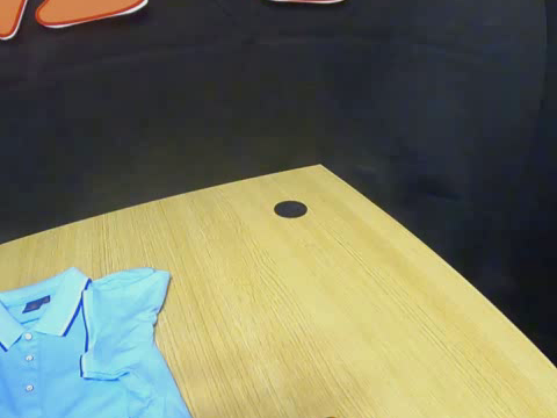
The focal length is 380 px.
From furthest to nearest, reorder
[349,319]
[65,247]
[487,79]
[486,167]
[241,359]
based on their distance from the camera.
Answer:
[486,167] > [487,79] > [65,247] > [349,319] > [241,359]

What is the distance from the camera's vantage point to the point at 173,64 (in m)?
0.485

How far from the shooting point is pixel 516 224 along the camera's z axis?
2.212ft

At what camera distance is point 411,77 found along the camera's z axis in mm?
626

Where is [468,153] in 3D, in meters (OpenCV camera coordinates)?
(0.371, -0.134, 0.659)

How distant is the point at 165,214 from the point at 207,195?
0.088m

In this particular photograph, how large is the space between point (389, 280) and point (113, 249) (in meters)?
0.387

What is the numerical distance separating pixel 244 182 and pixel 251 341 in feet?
1.294

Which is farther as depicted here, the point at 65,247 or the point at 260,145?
the point at 260,145

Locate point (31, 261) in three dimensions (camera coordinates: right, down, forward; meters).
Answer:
(-0.379, 0.080, 0.481)

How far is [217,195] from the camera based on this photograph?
25.29 inches

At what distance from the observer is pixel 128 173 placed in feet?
1.888

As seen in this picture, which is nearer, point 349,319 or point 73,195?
point 349,319

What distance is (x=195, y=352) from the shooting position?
339 millimetres

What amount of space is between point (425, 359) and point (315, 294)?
15.2 cm

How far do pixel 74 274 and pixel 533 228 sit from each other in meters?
0.839

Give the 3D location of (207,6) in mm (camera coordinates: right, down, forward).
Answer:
(-84, -325, 444)

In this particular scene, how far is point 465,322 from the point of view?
1.206 ft

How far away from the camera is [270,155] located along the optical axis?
0.667m

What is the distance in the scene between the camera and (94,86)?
1.500 ft

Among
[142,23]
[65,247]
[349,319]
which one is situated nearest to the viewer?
[349,319]

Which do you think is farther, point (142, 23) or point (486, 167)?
point (486, 167)

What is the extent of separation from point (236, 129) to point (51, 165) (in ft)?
0.996
